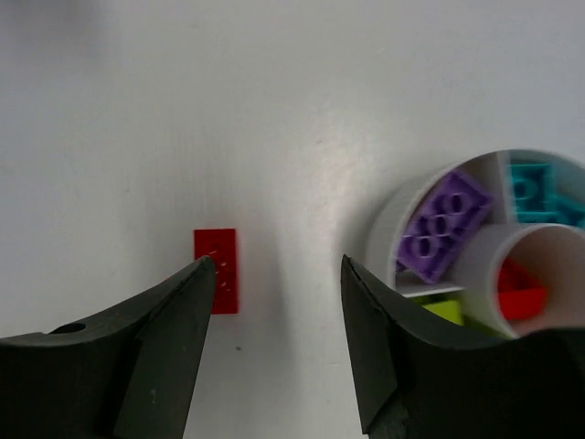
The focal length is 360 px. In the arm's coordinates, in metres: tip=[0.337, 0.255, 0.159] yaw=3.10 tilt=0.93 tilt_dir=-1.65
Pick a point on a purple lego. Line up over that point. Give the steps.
Purple lego: at (445, 224)
Going straight down, the gripper lands at: (275, 253)
Offset right in the picture ≈ 0.100 m
Offset up in the picture ≈ 0.020 m
Picture right, in the arm's axes = (cos(yaw), sin(yaw)) = (cos(3.10), sin(3.10)) = (-0.999, 0.042)
Picture up, in the arm's axes = (-sin(yaw), cos(yaw)) = (-0.042, -0.999)
Move = offset right * picture right + offset up * picture up = 0.100 * (-0.999, 0.042) + 0.020 * (-0.042, -0.999) = (-0.101, -0.016) m
New position = tip + move = (0.337, 0.255) + (-0.101, -0.016) = (0.236, 0.239) m
Distance to move = sqrt((-0.101)^2 + (-0.016)^2) = 0.102 m
Already lined up (within 0.02 m)? 0.102 >= 0.02, so no
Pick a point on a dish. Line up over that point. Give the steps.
Dish: at (384, 230)
Going straight down, the gripper lands at: (275, 253)
Offset right in the picture ≈ 0.067 m
Offset up in the picture ≈ 0.017 m
Picture right, in the arm's axes = (cos(yaw), sin(yaw)) = (cos(3.10), sin(3.10)) = (-0.999, 0.042)
Picture up, in the arm's axes = (-sin(yaw), cos(yaw)) = (-0.042, -0.999)
Move = offset right * picture right + offset up * picture up = 0.067 * (-0.999, 0.042) + 0.017 * (-0.042, -0.999) = (-0.068, -0.014) m
New position = tip + move = (0.337, 0.255) + (-0.068, -0.014) = (0.269, 0.241) m
Distance to move = sqrt((-0.068)^2 + (-0.014)^2) = 0.069 m
Already lined up (within 0.02 m)? 0.069 >= 0.02, so no
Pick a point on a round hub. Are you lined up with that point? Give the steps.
Round hub: at (548, 241)
Going straight down, the gripper lands at: (275, 253)
Offset right in the picture ≈ 0.145 m
Offset up in the picture ≈ 0.011 m
Picture right, in the arm's axes = (cos(yaw), sin(yaw)) = (cos(3.10), sin(3.10)) = (-0.999, 0.042)
Picture up, in the arm's axes = (-sin(yaw), cos(yaw)) = (-0.042, -0.999)
Move = offset right * picture right + offset up * picture up = 0.145 * (-0.999, 0.042) + 0.011 * (-0.042, -0.999) = (-0.145, -0.005) m
New position = tip + move = (0.337, 0.255) + (-0.145, -0.005) = (0.192, 0.250) m
Distance to move = sqrt((-0.145)^2 + (-0.005)^2) = 0.145 m
Lined up (within 0.02 m)? 0.145 >= 0.02, so no
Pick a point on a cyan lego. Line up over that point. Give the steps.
Cyan lego: at (535, 192)
Going straight down, the gripper lands at: (275, 253)
Offset right in the picture ≈ 0.156 m
Offset up in the picture ≈ 0.041 m
Picture right, in the arm's axes = (cos(yaw), sin(yaw)) = (cos(3.10), sin(3.10)) = (-0.999, 0.042)
Picture up, in the arm's axes = (-sin(yaw), cos(yaw)) = (-0.042, -0.999)
Move = offset right * picture right + offset up * picture up = 0.156 * (-0.999, 0.042) + 0.041 * (-0.042, -0.999) = (-0.158, -0.034) m
New position = tip + move = (0.337, 0.255) + (-0.158, -0.034) = (0.179, 0.221) m
Distance to move = sqrt((-0.158)^2 + (-0.034)^2) = 0.162 m
Already lined up (within 0.02 m)? 0.162 >= 0.02, so no
